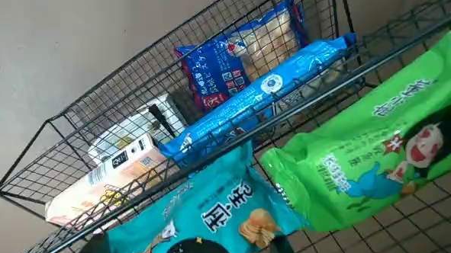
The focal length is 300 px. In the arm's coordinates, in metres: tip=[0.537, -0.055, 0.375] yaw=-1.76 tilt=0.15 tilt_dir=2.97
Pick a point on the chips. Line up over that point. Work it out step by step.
Chips: at (191, 228)
Going straight down, the gripper lands at: (191, 238)
Error right in the image ≈ 0.001 m
Error up in the image ≈ 0.017 m
Image right, in the arm's axes = (cos(yaw), sin(yaw)) = (cos(-1.76), sin(-1.76)) = (-0.188, -0.982)
Image up, in the arm's axes = (-sin(yaw), cos(yaw)) = (0.982, -0.188)
Move = error right × image right + error up × image up = 0.001 × (-0.188, -0.982) + 0.017 × (0.982, -0.188) = (0.017, -0.004) m
Goal = tip + move = (0.537, -0.055) + (0.017, -0.004) = (0.554, -0.059) m
Length of the move = √(0.017² + (-0.004)²) = 0.017 m
Lined up to begin with (within 0.02 m)? 0.017 < 0.02, so yes
